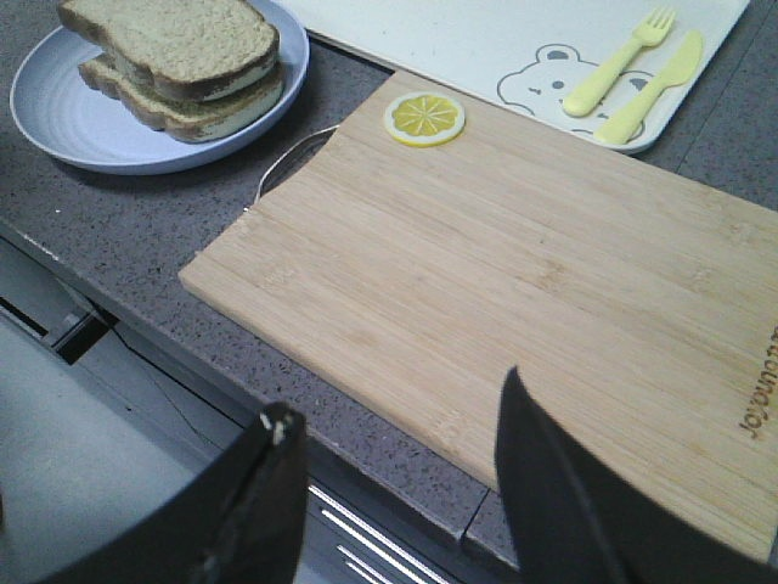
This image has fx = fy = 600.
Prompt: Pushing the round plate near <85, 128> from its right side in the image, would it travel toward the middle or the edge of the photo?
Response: the edge

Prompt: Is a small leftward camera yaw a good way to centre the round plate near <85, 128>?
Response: yes

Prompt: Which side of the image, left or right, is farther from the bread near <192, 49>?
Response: right

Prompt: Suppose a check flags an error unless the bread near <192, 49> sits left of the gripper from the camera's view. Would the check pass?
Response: yes

